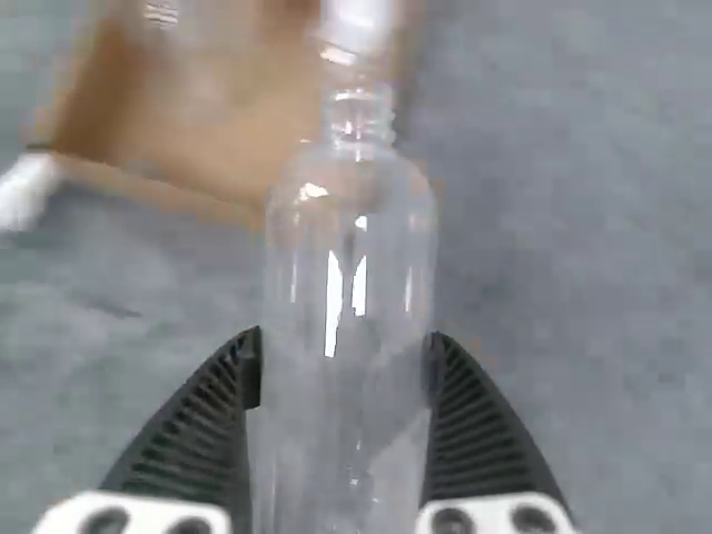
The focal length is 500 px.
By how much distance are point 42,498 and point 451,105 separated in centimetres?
32.3

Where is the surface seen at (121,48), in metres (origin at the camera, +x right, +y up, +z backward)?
(-0.142, 0.128, -0.293)

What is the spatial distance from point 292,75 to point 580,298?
0.761 feet

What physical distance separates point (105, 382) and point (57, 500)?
0.061 m

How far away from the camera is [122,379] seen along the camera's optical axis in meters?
0.269

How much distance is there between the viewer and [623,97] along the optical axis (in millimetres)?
353

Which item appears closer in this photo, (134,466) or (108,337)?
(134,466)

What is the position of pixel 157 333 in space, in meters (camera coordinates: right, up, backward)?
(-0.114, -0.036, -0.277)

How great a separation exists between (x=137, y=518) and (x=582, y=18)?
1.332 feet

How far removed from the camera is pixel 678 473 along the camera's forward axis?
31.6 cm

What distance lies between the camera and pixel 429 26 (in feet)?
1.108

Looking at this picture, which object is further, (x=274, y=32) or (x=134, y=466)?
(x=274, y=32)

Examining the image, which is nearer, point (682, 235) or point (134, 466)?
point (134, 466)

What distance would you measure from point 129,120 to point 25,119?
56 mm

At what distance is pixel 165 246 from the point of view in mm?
285

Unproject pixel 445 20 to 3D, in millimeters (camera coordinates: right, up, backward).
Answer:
(54, 168, -341)

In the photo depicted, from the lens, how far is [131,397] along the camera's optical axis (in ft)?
0.880

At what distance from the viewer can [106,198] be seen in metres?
0.286

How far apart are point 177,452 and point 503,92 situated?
0.318 metres

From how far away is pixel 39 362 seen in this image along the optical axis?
0.867ft

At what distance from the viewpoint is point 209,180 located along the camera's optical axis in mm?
302
